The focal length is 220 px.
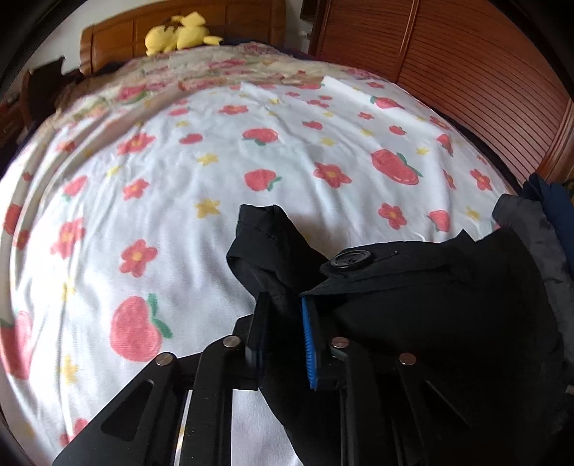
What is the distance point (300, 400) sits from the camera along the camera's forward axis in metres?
0.097

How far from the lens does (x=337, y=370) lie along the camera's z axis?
68 mm

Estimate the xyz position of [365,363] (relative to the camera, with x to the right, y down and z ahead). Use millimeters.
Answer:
(26, 40, 64)

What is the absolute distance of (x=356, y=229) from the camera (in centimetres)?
18.7

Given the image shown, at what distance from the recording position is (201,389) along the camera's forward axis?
5.2 centimetres

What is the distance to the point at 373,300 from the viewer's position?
0.402ft

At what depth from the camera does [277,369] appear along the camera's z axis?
103 mm

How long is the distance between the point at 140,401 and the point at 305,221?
6.65 inches

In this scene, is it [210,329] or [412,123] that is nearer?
[210,329]

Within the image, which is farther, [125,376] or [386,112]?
[386,112]

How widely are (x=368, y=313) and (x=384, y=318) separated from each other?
1.0 centimetres

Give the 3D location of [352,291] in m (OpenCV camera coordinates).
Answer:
(0.037, 0.028, 0.122)

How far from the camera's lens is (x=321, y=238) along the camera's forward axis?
0.180 meters

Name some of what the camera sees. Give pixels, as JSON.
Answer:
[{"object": "wooden slatted wardrobe", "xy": [466, 72]}, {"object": "strawberry-print bed sheet", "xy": [179, 179]}, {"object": "yellow plush toy", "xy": [176, 34]}, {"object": "black garment", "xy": [430, 322]}, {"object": "large black button", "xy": [347, 258]}]

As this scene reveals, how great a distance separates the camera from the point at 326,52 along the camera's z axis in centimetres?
104.7

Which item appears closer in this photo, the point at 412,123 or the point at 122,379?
the point at 122,379

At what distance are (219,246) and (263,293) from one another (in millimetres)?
68
